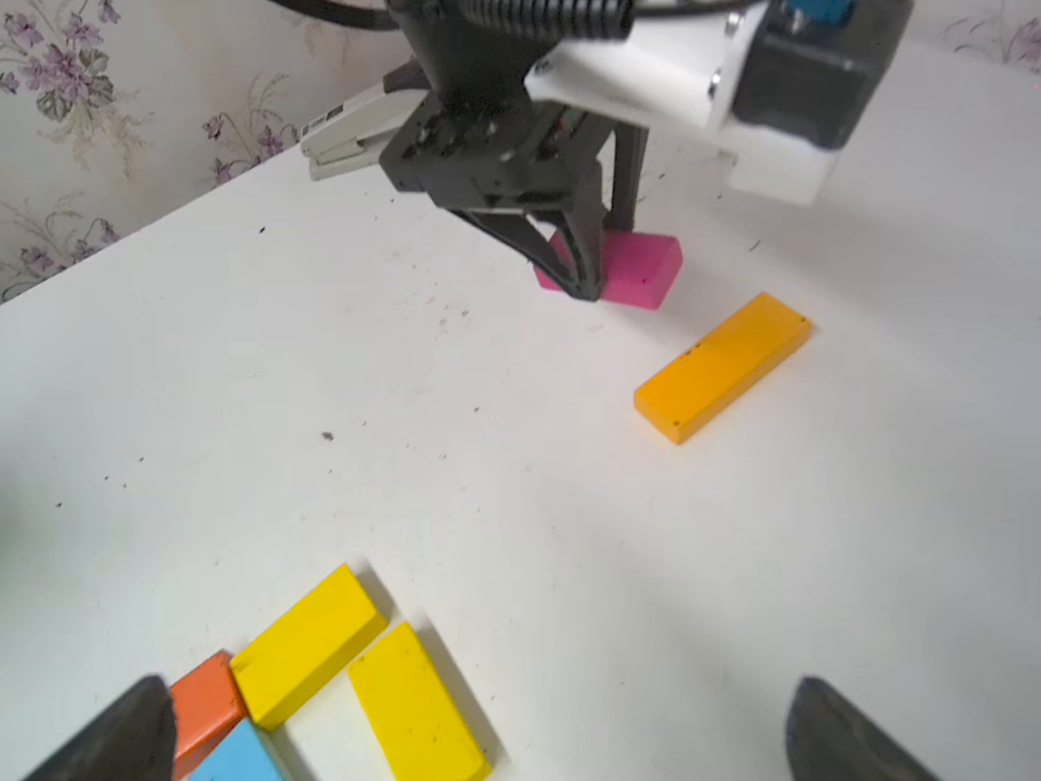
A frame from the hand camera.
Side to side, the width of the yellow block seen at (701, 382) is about 3.1 cm.
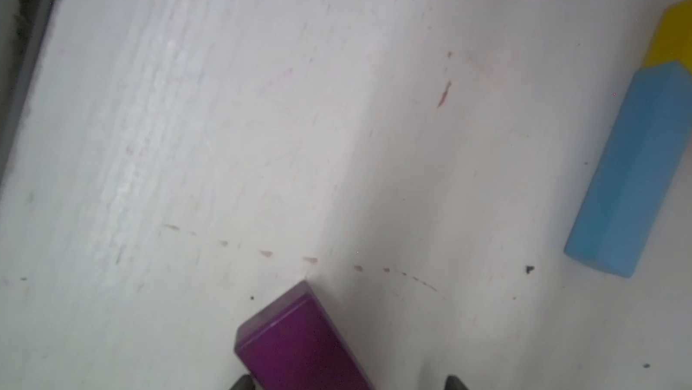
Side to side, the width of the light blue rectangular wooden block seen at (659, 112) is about 3.5 cm.
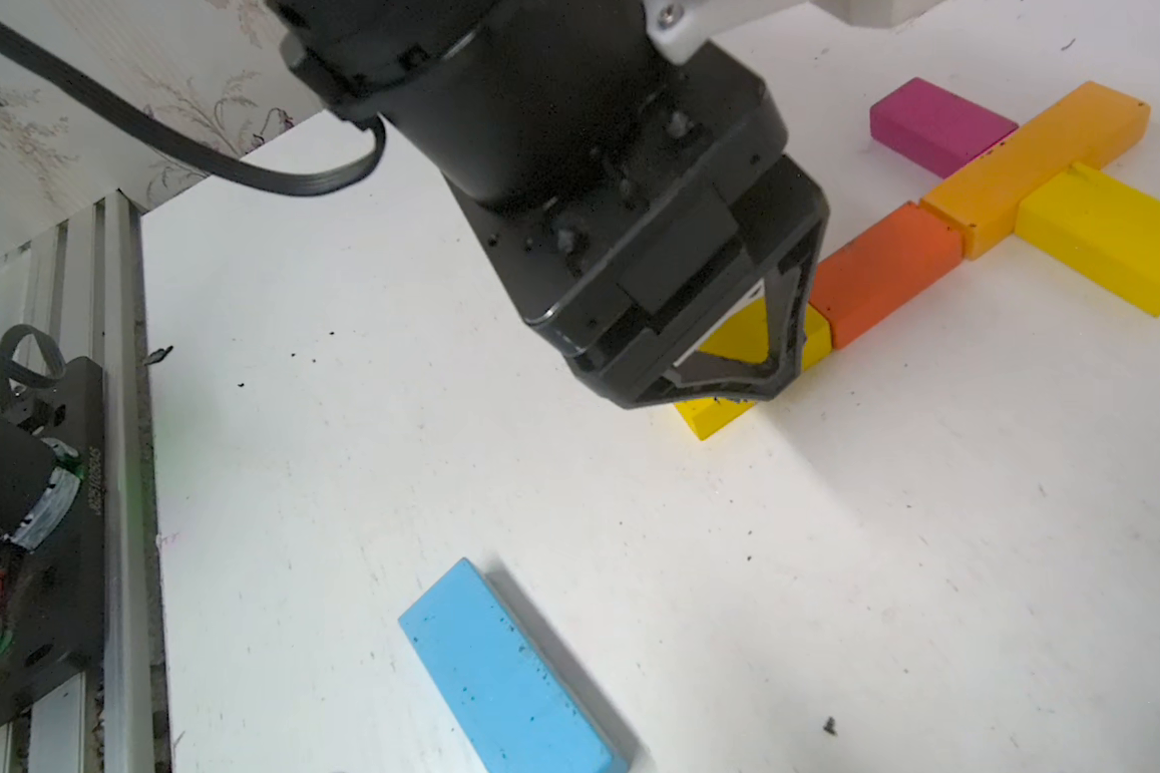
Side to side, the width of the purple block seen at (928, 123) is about 3.5 cm.
